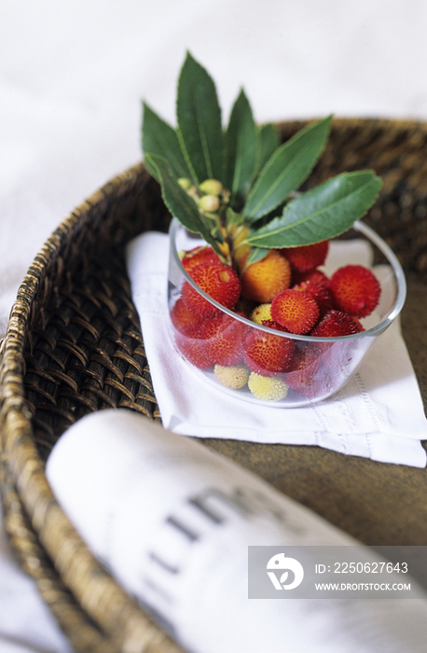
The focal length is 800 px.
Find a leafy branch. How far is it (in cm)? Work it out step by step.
Position in the image: (246, 175)
Edges: (144, 123), (351, 226)
Size in the image = √((351 - 144)² + (226 - 123)²) = 231 px
Physical size ≈ 10.6 cm
Depth = focal length · physical size / size in the image = 800 · 10.6 / 231 = 36.7 cm
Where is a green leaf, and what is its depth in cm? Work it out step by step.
Position in the image: (321, 212)
Edges: (251, 244), (380, 180)
Size in the image = √((380 - 251)² + (244 - 180)²) = 144 px
Physical size ≈ 6.2 cm
Depth = focal length · physical size / size in the image = 800 · 6.2 / 144 = 34.4 cm
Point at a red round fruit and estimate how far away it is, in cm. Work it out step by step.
Position in the image: (213, 286)
Edges: (185, 305), (235, 272)
Size in the image = √((235 - 185)² + (305 - 272)²) = 60 px
Physical size ≈ 2.5 cm
Depth = focal length · physical size / size in the image = 800 · 2.5 / 60 = 33.3 cm
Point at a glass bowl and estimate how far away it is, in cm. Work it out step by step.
Position in the image: (304, 351)
Edges: (175, 349), (403, 304)
Size in the image = √((403 - 175)² + (349 - 304)²) = 232 px
Physical size ≈ 10.0 cm
Depth = focal length · physical size / size in the image = 800 · 10.0 / 232 = 34.5 cm
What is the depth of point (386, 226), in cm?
47.5
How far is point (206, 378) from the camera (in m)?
0.35
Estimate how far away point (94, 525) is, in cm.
26.4
